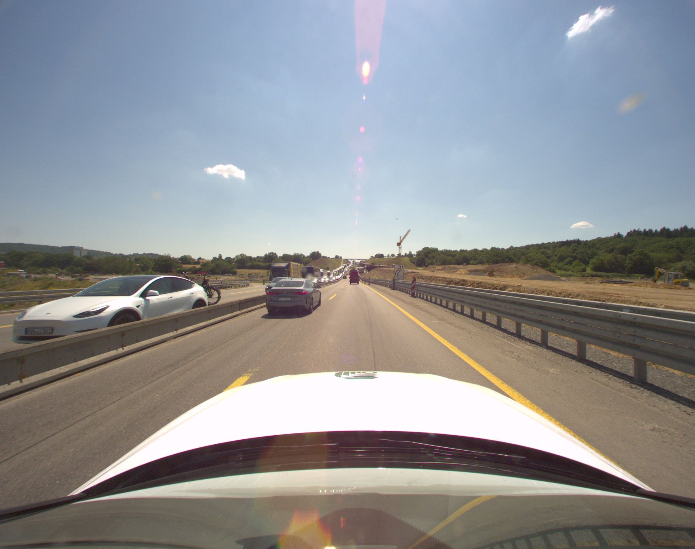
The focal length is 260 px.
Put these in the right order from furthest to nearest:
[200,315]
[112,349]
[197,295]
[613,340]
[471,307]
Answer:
[471,307]
[197,295]
[200,315]
[112,349]
[613,340]

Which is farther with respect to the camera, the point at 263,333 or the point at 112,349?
the point at 263,333

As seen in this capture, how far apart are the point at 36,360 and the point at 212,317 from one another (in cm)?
458

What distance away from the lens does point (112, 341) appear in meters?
4.84

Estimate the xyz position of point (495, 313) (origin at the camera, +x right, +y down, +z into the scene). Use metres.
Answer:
(4.32, 1.20, 7.82)

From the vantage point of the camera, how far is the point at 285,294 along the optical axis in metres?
9.04

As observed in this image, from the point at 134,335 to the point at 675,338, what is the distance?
877 cm

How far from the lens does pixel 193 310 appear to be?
23.8 ft

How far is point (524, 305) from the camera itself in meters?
6.42

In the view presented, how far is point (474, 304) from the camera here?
9518 millimetres

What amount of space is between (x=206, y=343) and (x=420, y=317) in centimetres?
666

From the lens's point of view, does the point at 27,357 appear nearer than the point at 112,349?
Yes

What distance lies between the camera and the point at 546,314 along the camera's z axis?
222 inches

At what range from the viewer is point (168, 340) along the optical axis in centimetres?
614

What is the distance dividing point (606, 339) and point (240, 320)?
941 centimetres

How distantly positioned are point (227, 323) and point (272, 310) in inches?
57.0

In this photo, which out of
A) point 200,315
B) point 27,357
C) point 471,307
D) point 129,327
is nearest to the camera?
point 27,357

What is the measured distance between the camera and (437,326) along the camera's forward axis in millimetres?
7716

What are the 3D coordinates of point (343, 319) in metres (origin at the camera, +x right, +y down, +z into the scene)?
(-0.32, 1.59, 9.00)

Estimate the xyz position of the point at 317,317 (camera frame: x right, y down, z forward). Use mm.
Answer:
(-1252, 1594, 9472)

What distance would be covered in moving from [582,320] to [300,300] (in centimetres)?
743

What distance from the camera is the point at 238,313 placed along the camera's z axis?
9979 millimetres

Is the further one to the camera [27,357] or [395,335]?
[395,335]
